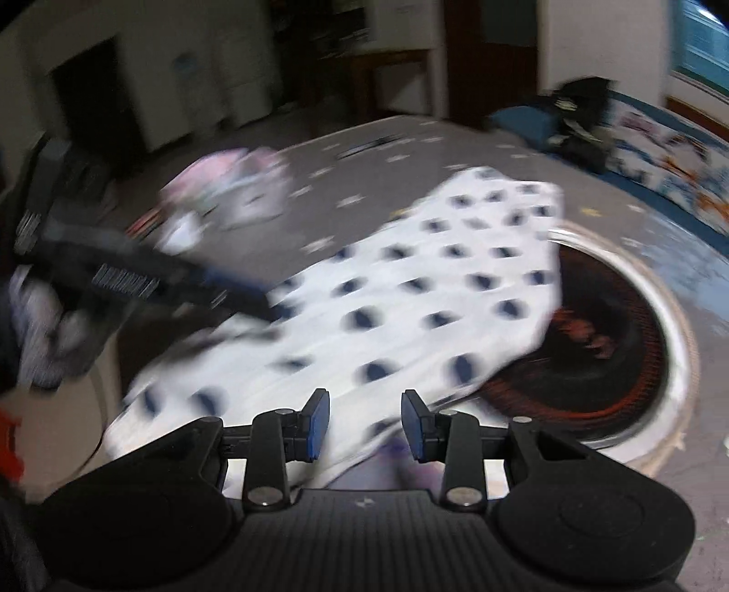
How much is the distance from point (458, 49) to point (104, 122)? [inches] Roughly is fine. 163 in
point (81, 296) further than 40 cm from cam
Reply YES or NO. NO
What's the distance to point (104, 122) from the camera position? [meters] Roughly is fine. 2.82 m
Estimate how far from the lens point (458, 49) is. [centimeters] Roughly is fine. 196 cm
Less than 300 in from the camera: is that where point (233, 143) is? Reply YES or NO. YES
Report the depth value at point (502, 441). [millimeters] 86 mm
